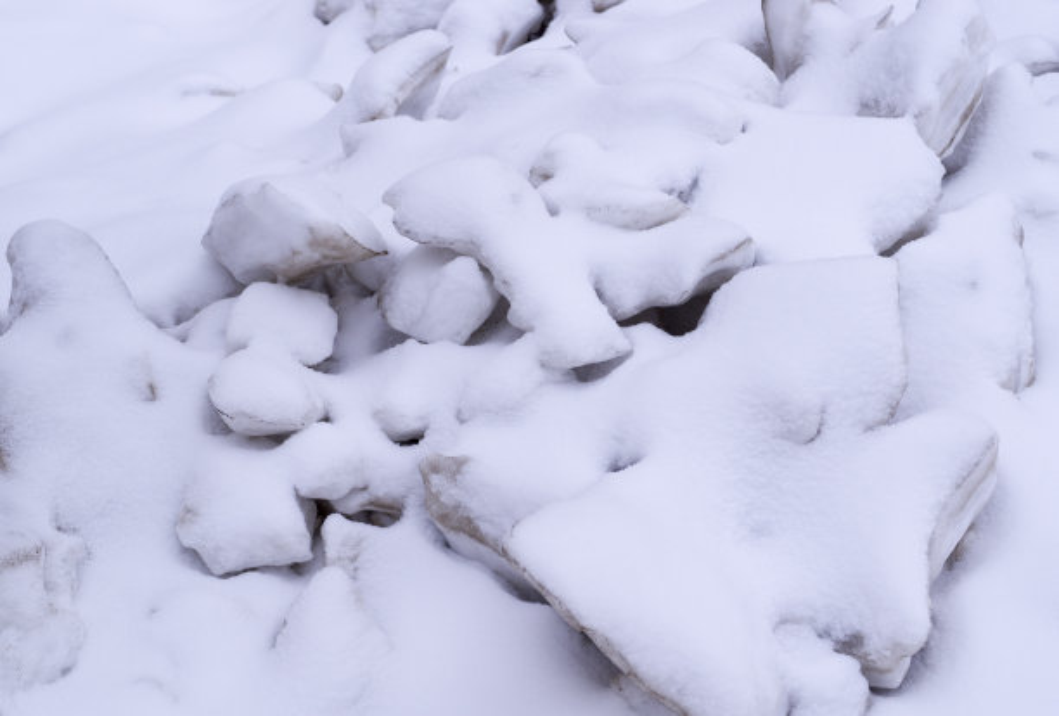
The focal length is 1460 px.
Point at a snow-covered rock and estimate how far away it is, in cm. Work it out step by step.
Pixel: (563, 255)
Endpoints: (386, 199), (715, 286)
Apparent size = sqrt((715 - 386)**2 + (286 - 199)**2) = 340 px
Physical size ~ 65.0 cm
Distance from the camera = focal length * physical size / apparent size = 1460 * 65.0 / 340 = 279.1 cm
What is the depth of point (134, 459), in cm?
273.3
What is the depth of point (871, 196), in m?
2.967
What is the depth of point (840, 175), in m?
3.003
